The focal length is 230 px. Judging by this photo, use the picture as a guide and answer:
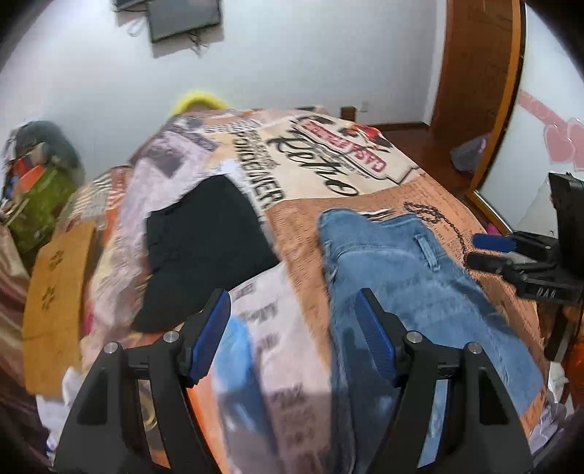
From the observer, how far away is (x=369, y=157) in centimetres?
46.1

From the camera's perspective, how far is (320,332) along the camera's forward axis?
0.213 meters

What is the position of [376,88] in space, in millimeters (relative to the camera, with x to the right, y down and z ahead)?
(696, -1223, 1481)

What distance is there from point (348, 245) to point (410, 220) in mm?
106

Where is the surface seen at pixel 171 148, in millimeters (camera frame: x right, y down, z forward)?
(-323, -229, 497)

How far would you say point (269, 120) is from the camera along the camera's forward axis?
58.1 centimetres

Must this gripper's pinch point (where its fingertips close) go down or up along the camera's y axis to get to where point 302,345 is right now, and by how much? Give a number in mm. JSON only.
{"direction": "down", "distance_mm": 73}

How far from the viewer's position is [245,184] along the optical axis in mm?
396

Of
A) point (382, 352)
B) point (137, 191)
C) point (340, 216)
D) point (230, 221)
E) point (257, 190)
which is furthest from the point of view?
point (137, 191)

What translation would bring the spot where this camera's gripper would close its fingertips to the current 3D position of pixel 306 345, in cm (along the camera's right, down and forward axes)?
(1.3, 7.4, 7.1)

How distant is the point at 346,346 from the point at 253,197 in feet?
0.918

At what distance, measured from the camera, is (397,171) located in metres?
0.436

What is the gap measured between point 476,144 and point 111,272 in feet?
7.049

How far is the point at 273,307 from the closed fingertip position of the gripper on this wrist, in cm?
11.3

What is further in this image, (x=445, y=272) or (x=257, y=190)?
(x=257, y=190)

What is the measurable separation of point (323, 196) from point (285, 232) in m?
0.109

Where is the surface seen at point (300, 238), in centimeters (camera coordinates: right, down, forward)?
(1.0, 0.4, 29.9)

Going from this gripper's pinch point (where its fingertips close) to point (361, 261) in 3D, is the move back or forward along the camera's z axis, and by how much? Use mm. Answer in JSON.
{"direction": "forward", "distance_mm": 72}

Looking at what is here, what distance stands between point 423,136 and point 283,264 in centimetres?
223.6

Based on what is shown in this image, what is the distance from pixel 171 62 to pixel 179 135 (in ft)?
2.853

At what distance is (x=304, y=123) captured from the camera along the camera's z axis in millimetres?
558

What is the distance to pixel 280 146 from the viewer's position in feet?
1.706

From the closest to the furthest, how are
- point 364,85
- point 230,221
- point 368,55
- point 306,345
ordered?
point 306,345, point 230,221, point 368,55, point 364,85

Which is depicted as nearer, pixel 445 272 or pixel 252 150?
pixel 445 272

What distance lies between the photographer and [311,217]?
1.069ft

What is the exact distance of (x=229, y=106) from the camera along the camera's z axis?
1.214 meters
